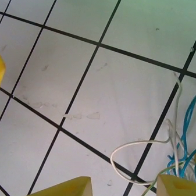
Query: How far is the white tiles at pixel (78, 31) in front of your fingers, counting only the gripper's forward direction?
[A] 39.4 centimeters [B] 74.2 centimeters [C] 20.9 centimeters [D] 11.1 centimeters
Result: [C] 20.9 centimeters
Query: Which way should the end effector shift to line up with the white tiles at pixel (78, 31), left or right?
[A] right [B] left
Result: [B] left
